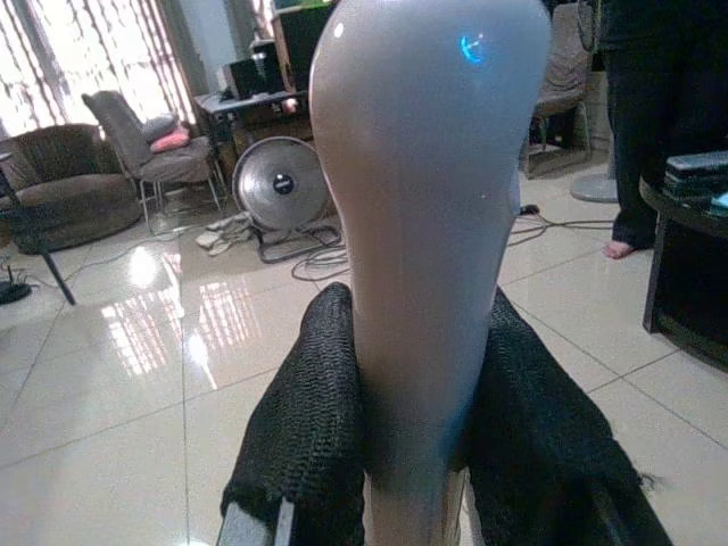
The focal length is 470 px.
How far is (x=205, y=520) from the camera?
98.2 centimetres

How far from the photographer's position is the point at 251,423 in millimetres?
62

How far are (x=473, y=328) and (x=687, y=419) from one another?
1.21 metres

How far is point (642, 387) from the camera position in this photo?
1.10 m

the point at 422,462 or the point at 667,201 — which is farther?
the point at 667,201

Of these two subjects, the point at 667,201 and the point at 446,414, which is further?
the point at 667,201

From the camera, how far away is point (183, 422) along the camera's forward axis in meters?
1.24

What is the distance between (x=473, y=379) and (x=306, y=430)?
0.083 ft

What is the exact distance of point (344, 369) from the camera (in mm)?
63

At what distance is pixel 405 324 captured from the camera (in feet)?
0.20

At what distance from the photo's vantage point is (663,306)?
1.21 meters

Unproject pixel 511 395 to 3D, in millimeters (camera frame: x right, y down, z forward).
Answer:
(19, 17, 63)

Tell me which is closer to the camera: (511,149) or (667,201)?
(511,149)

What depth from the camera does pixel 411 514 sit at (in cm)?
8.3

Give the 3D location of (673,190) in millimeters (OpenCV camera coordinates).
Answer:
(754, -205, 1127)

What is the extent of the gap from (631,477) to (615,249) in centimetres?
175.2

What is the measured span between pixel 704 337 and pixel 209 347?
1.40m

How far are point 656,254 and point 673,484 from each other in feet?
1.84

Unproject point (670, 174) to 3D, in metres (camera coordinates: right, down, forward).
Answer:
(0.778, -0.255, 1.176)

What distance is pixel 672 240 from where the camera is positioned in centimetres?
112.2

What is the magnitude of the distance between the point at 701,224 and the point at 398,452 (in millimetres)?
1198
